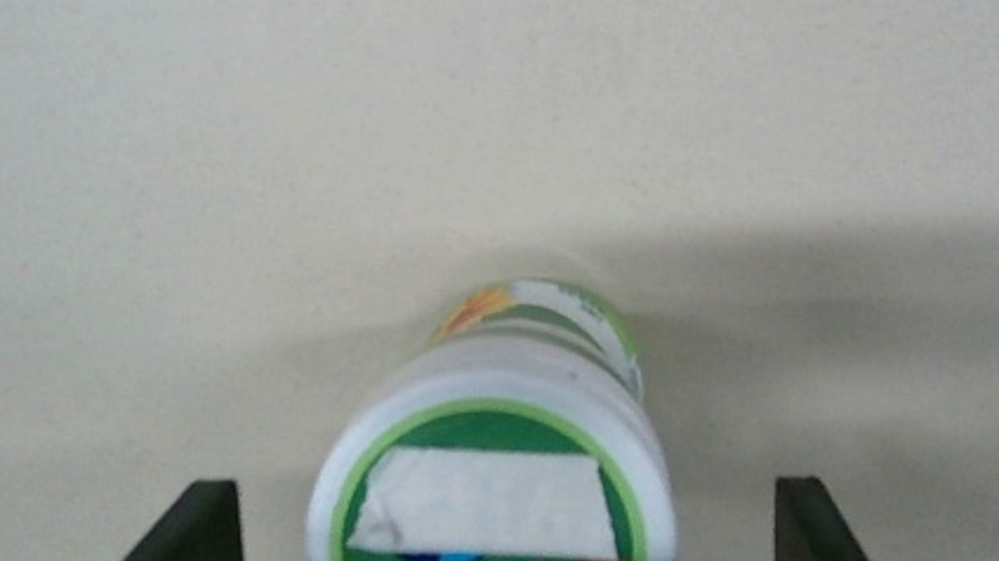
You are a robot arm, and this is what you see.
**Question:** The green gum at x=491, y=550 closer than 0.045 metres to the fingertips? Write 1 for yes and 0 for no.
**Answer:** 1

